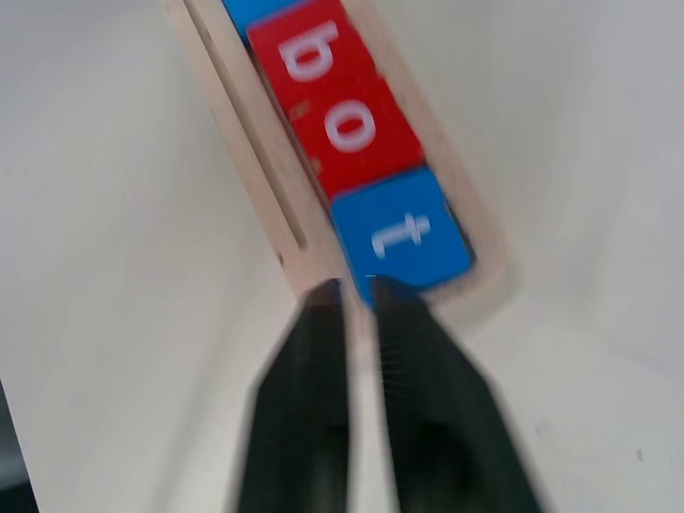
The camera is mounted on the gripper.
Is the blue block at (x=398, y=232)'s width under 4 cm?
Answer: Yes
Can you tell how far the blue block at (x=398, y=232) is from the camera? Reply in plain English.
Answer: The blue block at (x=398, y=232) has a depth from the camera of 11.1 cm.
